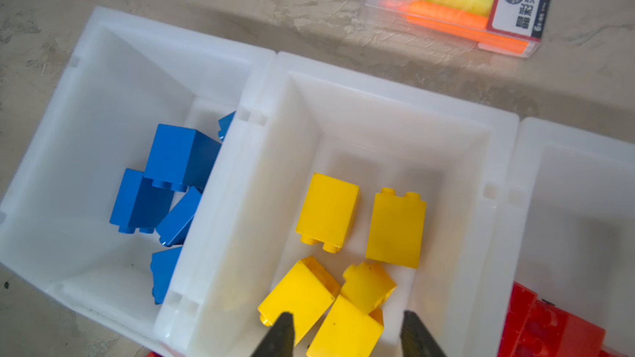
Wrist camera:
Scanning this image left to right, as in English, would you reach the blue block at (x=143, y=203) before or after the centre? before
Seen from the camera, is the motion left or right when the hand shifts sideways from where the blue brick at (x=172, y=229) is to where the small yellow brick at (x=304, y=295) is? right
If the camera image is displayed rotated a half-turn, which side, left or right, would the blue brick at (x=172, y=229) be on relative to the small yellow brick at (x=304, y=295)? right
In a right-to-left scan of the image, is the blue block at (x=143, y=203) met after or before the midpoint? after
